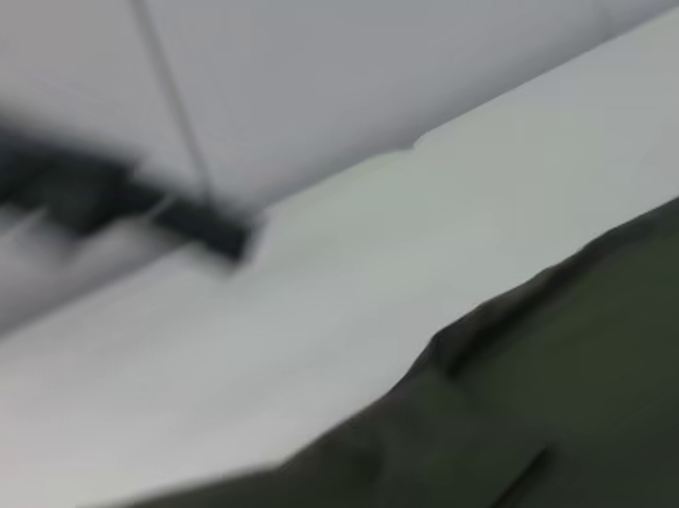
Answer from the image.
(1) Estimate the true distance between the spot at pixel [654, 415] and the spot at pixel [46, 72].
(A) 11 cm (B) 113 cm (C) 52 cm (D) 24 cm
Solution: (C) 52 cm
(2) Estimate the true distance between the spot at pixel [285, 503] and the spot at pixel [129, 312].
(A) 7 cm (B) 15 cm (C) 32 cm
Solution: (C) 32 cm
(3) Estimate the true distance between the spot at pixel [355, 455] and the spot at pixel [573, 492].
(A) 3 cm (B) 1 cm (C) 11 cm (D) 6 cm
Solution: (C) 11 cm
